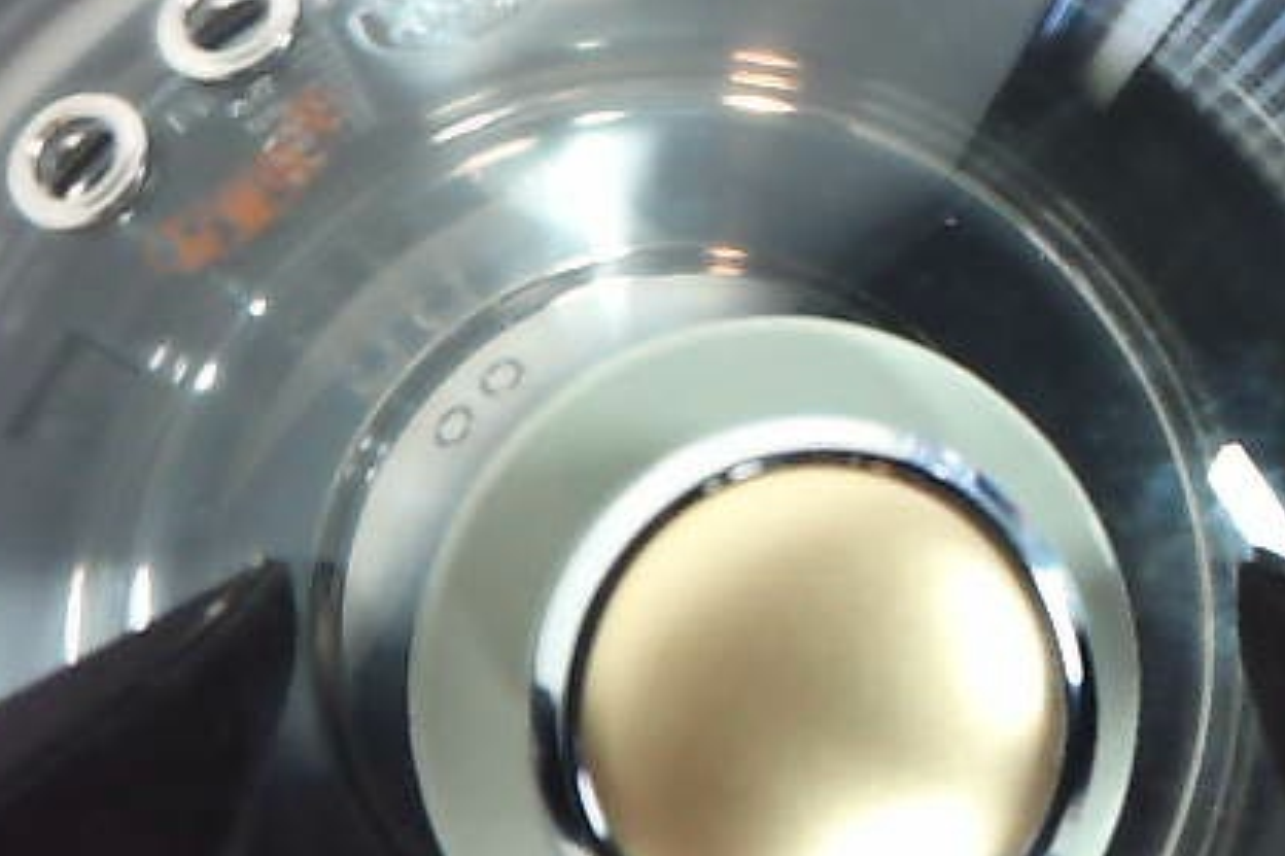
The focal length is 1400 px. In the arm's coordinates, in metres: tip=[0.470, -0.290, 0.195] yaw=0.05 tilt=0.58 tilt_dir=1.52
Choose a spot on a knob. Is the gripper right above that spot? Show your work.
Knob: at (810, 699)
Spot straight below the gripper: (769, 600)
Offset right in the image: about 0.002 m
Offset up in the image: about -0.008 m
Image right, in the arm's axes = (cos(yaw), sin(yaw)) = (cos(0.05), sin(0.05)) = (0.999, 0.050)
Image up, in the arm's axes = (-sin(yaw), cos(yaw)) = (-0.050, 0.999)
Move = offset right * image right + offset up * image up = 0.002 * (0.999, 0.050) + (-0.008) * (-0.050, 0.999) = (0.002, -0.008) m
Goal = tip + move = (0.470, -0.290) + (0.002, -0.008) = (0.472, -0.298) m
Distance to move = sqrt(0.002^2 + (-0.008)^2) = 0.008 m
Lined up (within 0.02 m)? 0.008 < 0.02, so yes
